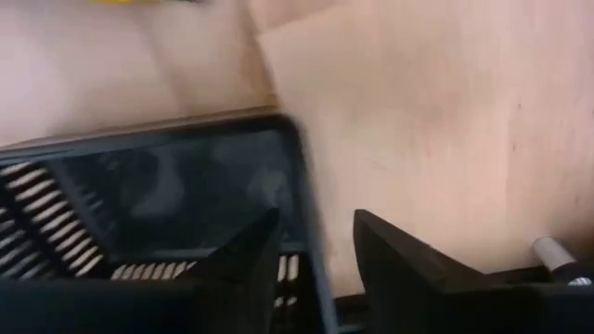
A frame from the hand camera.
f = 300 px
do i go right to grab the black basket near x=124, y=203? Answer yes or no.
No

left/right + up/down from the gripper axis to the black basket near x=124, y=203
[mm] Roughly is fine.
left 108 / down 24

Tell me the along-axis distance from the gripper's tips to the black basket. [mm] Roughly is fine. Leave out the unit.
59

